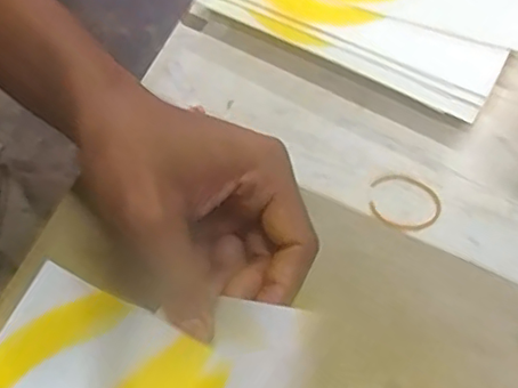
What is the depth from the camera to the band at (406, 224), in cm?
35.9
